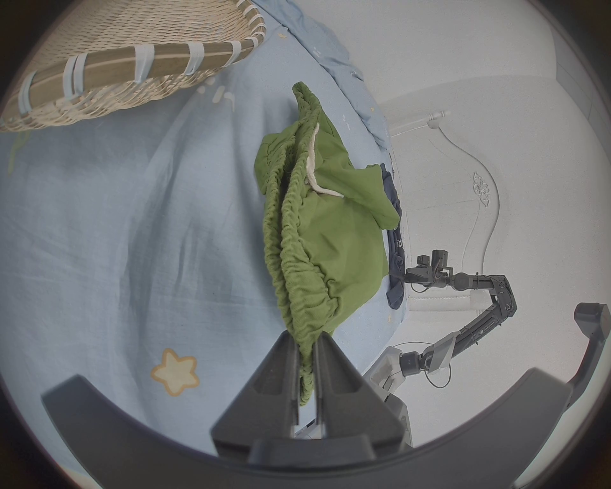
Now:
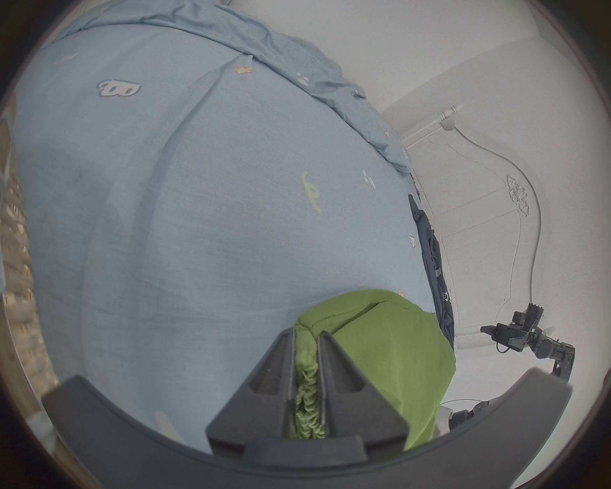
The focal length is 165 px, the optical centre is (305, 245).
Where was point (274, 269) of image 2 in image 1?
[286, 105]
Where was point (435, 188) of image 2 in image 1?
[409, 171]
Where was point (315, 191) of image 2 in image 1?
hidden
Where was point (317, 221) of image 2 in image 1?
hidden
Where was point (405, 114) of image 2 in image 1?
[400, 109]
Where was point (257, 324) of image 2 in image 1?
[277, 112]
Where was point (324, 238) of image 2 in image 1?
hidden
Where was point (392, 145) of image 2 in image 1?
[376, 120]
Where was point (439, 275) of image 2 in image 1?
[396, 229]
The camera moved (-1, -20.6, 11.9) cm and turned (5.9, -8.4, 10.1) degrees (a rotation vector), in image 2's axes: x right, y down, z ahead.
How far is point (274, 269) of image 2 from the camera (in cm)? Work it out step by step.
Same point in image 1: (286, 105)
Lens distortion: too large to triangulate
Estimated depth ≈ 11.6 cm
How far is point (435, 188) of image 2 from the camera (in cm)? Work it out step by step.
Same point in image 1: (409, 171)
Lens distortion: too large to triangulate
Estimated depth ≈ 80.0 cm
